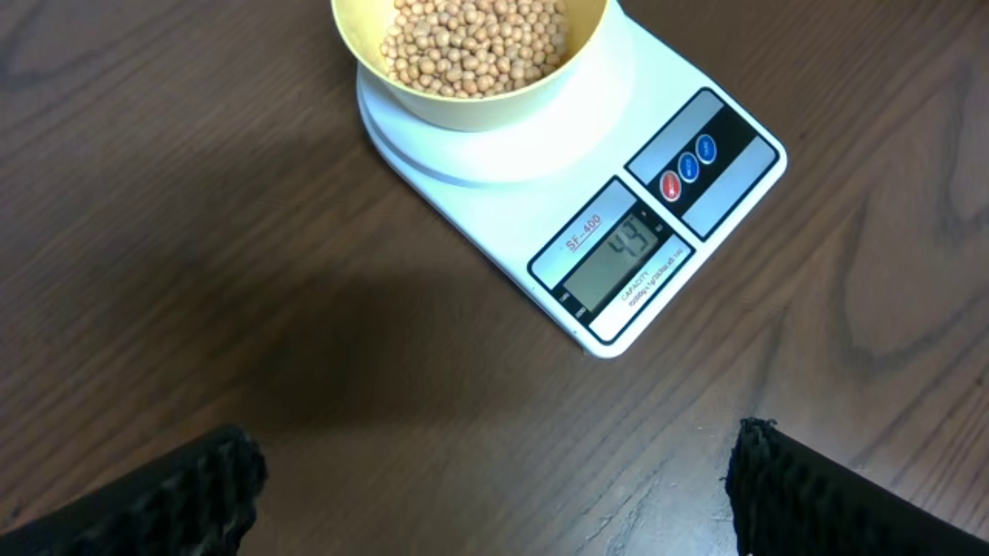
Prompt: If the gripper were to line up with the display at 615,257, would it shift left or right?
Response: Right.

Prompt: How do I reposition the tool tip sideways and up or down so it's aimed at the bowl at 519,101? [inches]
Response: 0 inches right and 2 inches up.

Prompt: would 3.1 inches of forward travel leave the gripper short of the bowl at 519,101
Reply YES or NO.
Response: YES.

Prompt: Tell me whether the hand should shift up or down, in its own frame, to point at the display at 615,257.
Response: Down.

